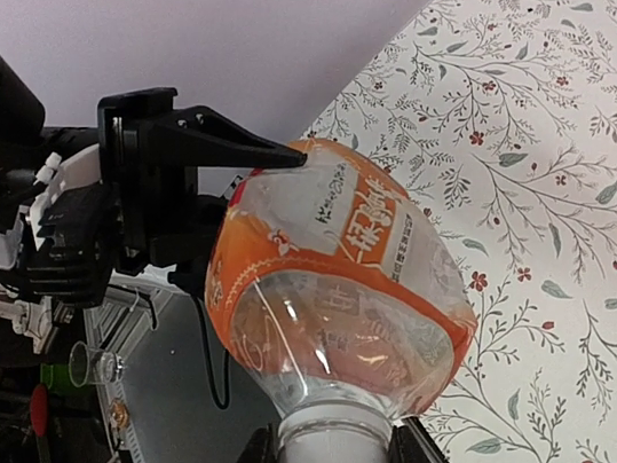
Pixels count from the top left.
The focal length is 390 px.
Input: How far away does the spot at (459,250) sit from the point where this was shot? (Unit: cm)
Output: 37.5 cm
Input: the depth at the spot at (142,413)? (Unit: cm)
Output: 61.2 cm
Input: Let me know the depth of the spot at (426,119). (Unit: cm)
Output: 45.3 cm
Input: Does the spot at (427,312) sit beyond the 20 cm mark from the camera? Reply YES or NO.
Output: NO
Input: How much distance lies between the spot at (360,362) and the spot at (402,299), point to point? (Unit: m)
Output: 0.028 m
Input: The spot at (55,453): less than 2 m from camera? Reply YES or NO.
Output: NO
